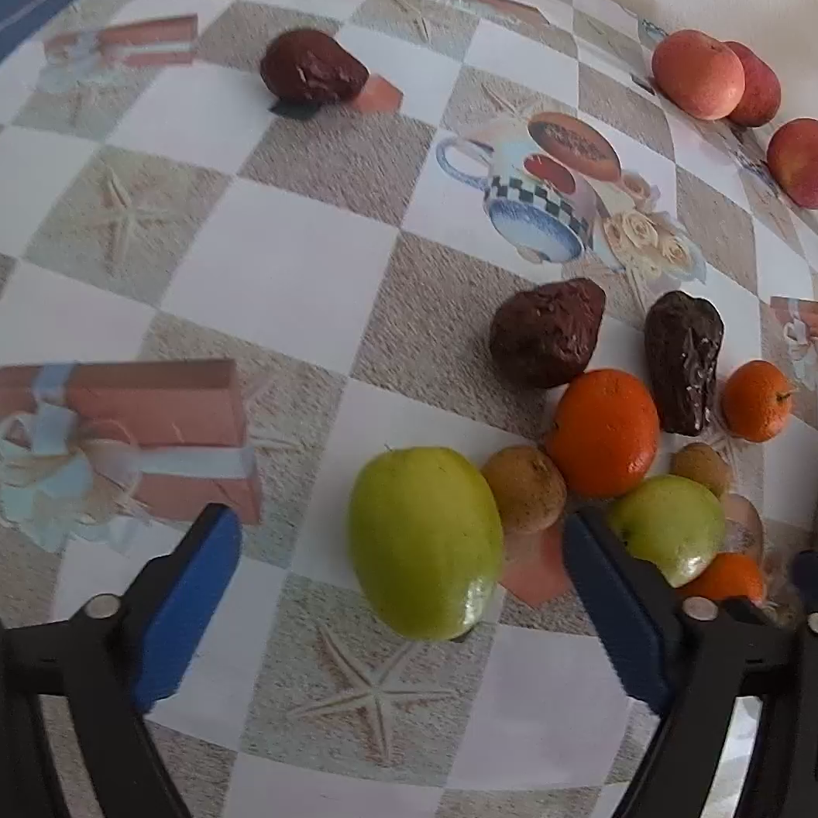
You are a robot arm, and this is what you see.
> How do the checked tablecloth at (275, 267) and the green fruit at (426, 542) compare, which is closer to the camera?
the green fruit
> Jaw opening for the green fruit at (426, 542)? In cm, please. Roughly is fine.
4 cm
> Find the distance between the lone dark fruit at (314, 70) and the camera. In cm, please. Roughly is fine.
16 cm
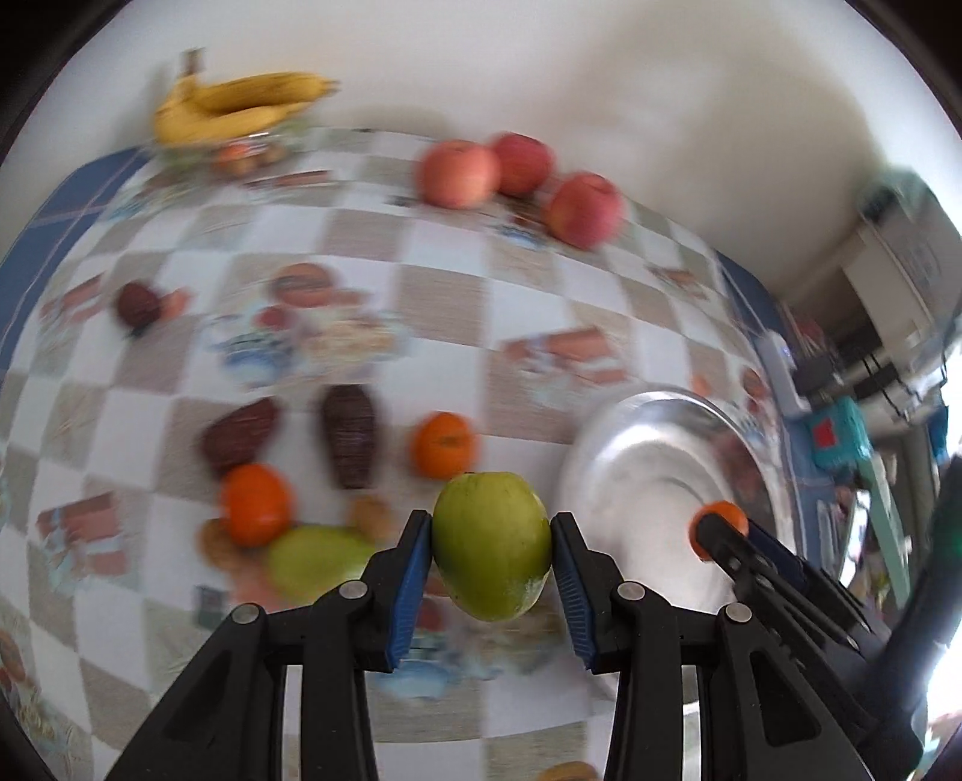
> How do the green mango and the checked tablecloth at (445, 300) compare, which is closer to the camera?
the green mango
> Jaw opening for the green mango? In cm, please. Roughly is fine.
4 cm
> Find the distance between the steel bowl and the camera. In cm, please. Roughly is fine.
26 cm
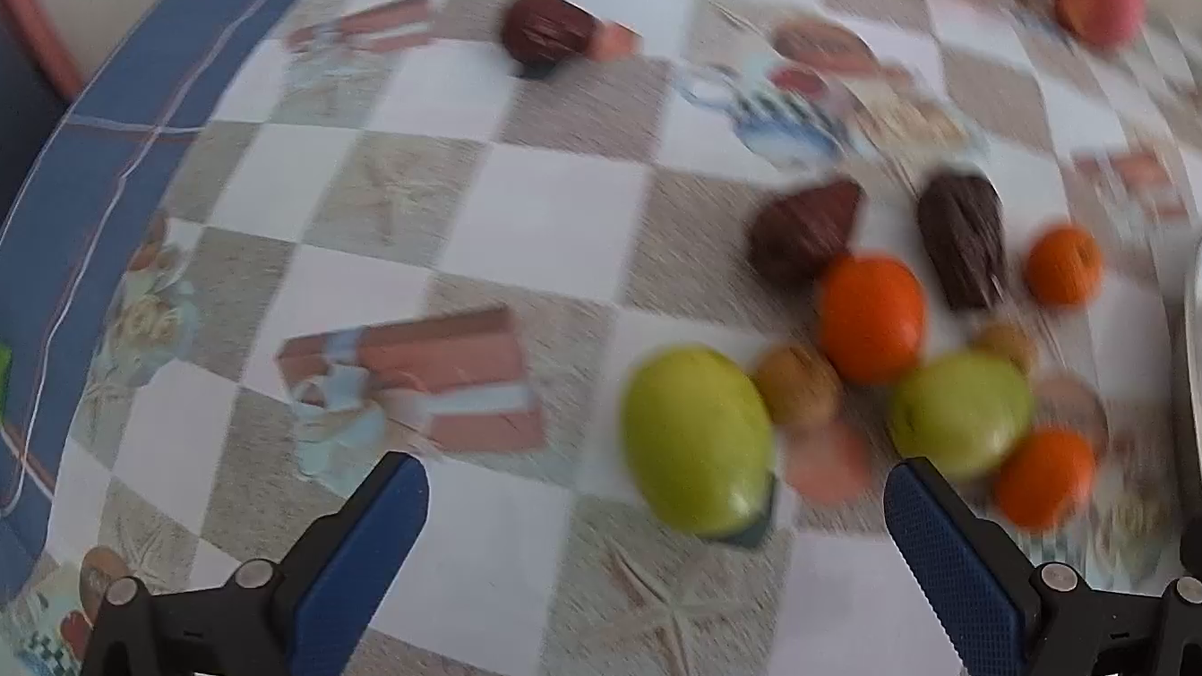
> How do the green fruit and the checked tablecloth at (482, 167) compare, which is closer to the camera?
the green fruit
